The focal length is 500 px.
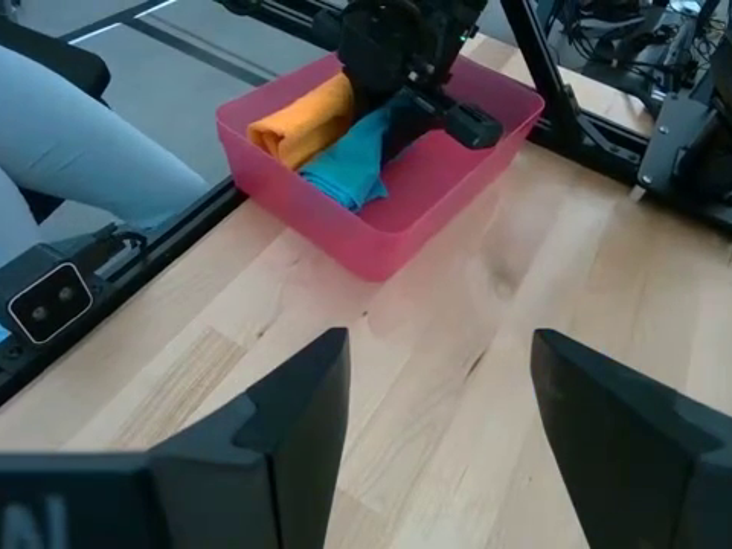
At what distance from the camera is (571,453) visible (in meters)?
0.083

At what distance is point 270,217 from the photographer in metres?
0.417

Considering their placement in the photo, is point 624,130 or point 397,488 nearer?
point 397,488

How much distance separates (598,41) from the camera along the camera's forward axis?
6.537 feet

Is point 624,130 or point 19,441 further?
point 624,130

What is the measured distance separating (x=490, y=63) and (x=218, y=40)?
1479 millimetres

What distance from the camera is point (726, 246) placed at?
48.2cm

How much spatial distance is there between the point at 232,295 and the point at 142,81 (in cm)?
148.1

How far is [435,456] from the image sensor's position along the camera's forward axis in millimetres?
311

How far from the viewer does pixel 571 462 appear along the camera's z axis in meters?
0.084

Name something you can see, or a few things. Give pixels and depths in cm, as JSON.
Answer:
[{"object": "teal towel", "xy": [348, 165], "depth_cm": 38.3}, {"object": "orange towel", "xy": [304, 118], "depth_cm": 40.4}]

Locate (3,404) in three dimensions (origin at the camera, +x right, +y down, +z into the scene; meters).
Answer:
(-0.213, 0.077, 0.296)

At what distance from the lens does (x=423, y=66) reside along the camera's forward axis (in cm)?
35.3

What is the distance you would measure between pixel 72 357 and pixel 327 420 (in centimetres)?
29.1

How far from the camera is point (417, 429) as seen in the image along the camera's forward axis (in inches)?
12.61

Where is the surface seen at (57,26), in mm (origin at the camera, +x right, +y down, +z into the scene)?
(-1029, -826, 1676)

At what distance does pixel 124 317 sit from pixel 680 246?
1.630 ft

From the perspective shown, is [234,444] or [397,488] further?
[397,488]
